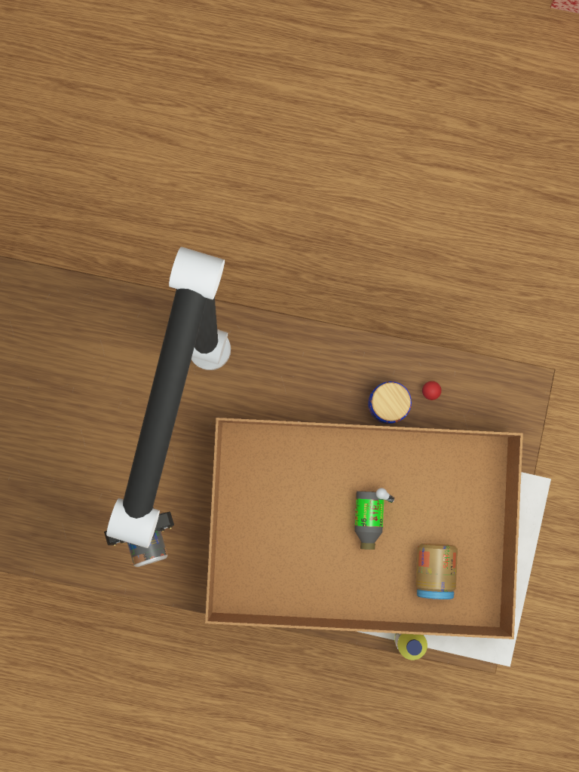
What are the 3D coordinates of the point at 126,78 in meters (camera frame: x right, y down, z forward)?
(-0.438, -0.827, 3.948)

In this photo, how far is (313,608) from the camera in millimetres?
3020

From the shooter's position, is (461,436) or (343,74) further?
(343,74)

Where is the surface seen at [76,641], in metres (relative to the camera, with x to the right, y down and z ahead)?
(-0.561, 0.674, 3.869)

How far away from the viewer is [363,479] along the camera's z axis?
303.4cm

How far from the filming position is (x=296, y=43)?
3952mm

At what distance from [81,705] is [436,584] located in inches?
51.97

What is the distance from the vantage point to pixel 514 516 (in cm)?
289.5

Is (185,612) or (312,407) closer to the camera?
(312,407)

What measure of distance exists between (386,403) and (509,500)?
319 millimetres

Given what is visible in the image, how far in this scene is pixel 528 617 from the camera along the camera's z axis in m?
3.87

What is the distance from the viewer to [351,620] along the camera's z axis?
301.1cm

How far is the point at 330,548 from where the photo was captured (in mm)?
3026

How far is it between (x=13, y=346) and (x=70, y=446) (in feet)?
0.79

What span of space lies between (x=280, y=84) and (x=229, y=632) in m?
1.47

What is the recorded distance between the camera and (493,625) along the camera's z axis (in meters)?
3.02

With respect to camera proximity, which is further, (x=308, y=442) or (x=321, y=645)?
(x=321, y=645)
